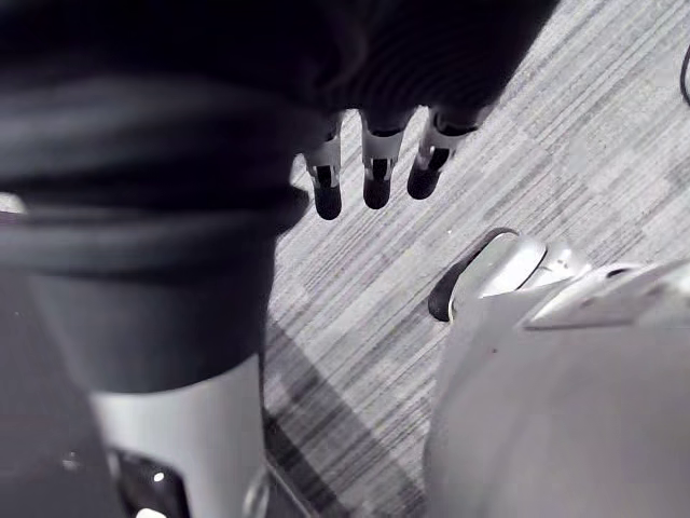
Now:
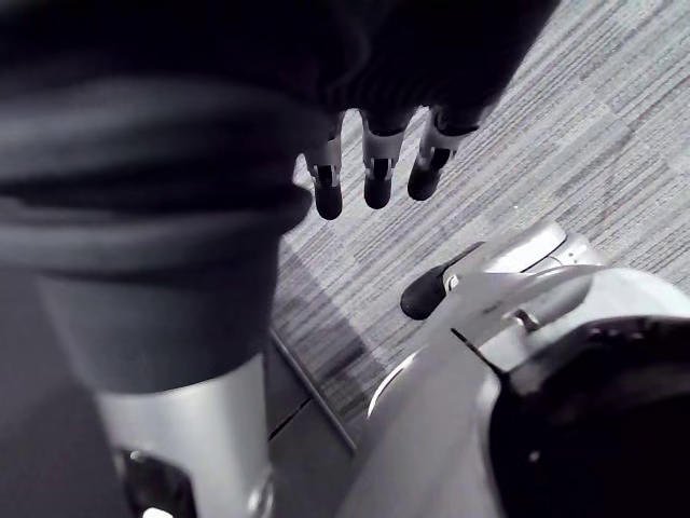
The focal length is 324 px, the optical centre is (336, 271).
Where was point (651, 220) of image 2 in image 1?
[575, 239]
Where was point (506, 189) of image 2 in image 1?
[438, 216]
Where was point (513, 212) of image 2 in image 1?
[447, 236]
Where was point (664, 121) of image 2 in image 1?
[580, 143]
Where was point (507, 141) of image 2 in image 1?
hidden
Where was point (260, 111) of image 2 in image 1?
on the gripper
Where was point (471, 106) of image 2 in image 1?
on the gripper
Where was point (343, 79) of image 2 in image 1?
on the gripper
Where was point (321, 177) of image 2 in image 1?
on the gripper
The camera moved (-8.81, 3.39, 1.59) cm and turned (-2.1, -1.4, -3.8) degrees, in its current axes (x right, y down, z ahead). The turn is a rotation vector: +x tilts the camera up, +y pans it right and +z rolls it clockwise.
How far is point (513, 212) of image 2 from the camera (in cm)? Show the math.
Same point in image 1: (447, 236)
Lens distortion: small
With the camera's turn undone = (447, 236) rotated by (2.1, 1.4, 3.8) degrees = (459, 231)
Parallax in x = 459 − 513 = -54 px
Pixels from centre = 459 − 336 = 123 px
Depth = (focal length × move right − pixels from centre × move ahead) / parallax = (324 × (-8.81) − 123 × 1.59) / (-54) = (-2854.44 − 195.57) / (-54) = -3050.01 / (-54) = 56.5 cm
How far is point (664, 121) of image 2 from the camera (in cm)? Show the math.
Same point in image 1: (580, 143)
Lens distortion: too large to triangulate
Estimated depth ≈ 48.9 cm
